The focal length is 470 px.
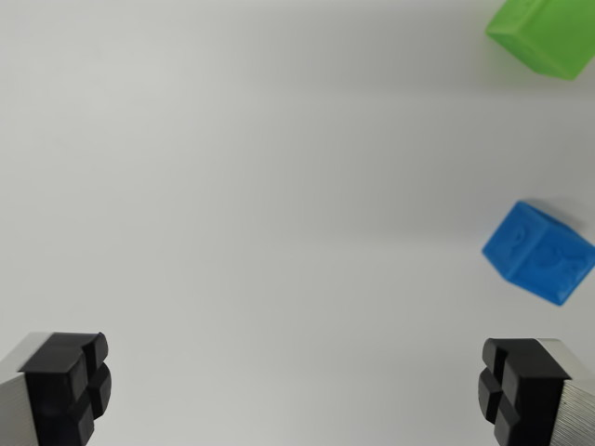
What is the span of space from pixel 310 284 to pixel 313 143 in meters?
0.127

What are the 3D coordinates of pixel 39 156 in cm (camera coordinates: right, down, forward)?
(-20.8, -5.3, 37.2)

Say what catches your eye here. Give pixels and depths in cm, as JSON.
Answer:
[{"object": "green cube", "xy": [544, 34], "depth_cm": 29.9}, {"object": "blue cube", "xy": [537, 253], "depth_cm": 35.5}]

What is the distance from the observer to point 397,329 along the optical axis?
439mm

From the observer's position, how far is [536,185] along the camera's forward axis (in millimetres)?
390

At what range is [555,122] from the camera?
37.1cm

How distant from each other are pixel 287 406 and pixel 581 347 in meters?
0.288

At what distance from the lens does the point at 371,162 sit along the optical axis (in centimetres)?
38.0

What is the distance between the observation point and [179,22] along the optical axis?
13.35 inches

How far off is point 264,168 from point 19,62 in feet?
0.633

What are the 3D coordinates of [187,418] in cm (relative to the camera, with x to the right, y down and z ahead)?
(-11.8, 19.5, 47.4)

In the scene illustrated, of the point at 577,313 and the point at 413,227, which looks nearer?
the point at 413,227

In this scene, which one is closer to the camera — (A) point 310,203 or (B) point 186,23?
(B) point 186,23

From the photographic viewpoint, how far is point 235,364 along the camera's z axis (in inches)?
17.74

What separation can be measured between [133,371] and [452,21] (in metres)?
0.408

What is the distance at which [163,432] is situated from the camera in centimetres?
48.0

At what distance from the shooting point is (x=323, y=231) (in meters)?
0.401

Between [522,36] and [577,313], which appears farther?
[577,313]
